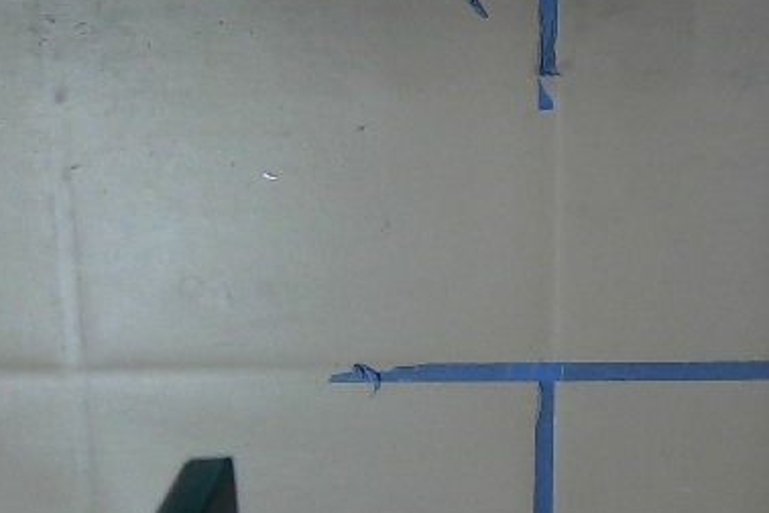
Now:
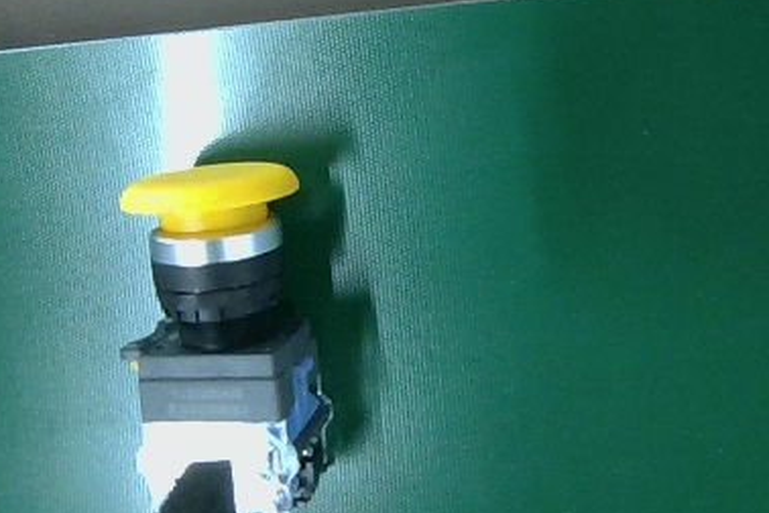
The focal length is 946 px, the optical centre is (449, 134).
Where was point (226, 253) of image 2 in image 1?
out of view
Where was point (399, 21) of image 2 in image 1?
out of view
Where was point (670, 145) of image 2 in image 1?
out of view
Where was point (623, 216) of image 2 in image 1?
out of view
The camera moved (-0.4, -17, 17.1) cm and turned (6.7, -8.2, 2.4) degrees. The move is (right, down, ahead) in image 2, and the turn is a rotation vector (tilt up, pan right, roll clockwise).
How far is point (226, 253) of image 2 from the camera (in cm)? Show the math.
Same point in image 1: out of view, so can't triangulate
Depth ≈ 21.8 cm
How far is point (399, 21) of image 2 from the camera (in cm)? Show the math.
Same point in image 1: out of view, so can't triangulate
Depth ≈ 22.4 cm
